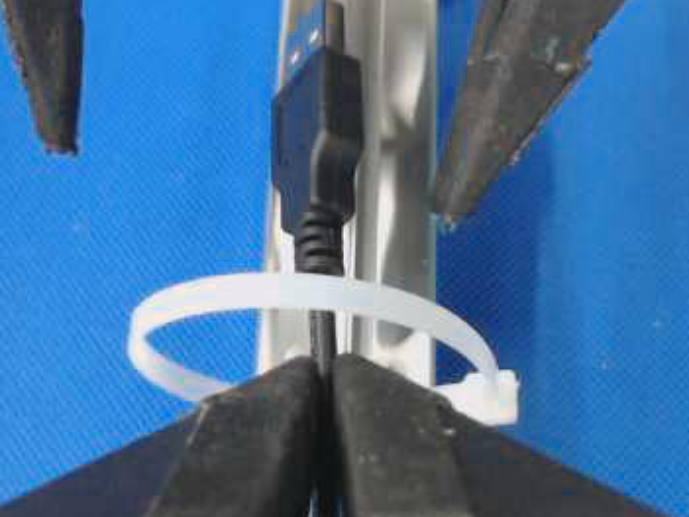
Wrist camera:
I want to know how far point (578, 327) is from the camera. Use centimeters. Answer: 23.0
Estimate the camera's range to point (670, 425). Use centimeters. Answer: 22.0
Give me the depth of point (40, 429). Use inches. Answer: 8.6
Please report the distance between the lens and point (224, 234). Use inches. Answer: 9.3
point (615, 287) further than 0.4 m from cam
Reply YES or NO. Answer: NO
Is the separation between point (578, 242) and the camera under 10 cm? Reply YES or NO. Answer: NO
